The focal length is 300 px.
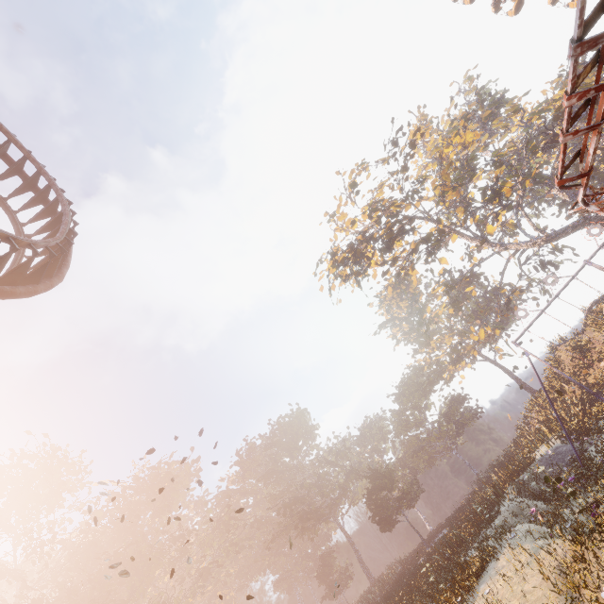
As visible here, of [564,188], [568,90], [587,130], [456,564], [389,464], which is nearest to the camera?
[568,90]

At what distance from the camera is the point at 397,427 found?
5466 cm

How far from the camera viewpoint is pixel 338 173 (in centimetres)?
2734

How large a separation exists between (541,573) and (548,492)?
12.5 metres

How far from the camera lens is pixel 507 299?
3397 centimetres

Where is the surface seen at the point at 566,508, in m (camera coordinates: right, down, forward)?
(11.57, 9.02, 13.20)

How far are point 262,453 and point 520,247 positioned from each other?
62675 mm

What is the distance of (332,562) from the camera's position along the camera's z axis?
156 feet

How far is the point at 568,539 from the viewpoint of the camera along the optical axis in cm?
763

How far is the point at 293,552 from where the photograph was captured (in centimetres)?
6178

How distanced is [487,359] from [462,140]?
3454 cm

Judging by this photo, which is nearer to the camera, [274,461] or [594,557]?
[594,557]

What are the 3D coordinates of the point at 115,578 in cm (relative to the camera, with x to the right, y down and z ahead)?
(-2226, 3308, 3606)

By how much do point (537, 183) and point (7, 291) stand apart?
3950 cm

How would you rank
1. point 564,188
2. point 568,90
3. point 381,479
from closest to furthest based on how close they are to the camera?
point 568,90 < point 564,188 < point 381,479

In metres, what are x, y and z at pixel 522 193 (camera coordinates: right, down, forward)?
(19.68, -9.65, 26.97)

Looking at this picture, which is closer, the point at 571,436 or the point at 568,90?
the point at 568,90

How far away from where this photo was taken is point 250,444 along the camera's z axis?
71.4 metres

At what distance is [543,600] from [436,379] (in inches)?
1771

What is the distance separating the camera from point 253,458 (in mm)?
67375

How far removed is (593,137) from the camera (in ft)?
6.11

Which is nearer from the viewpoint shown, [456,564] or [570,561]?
[570,561]

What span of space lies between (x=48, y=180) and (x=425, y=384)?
5723 centimetres
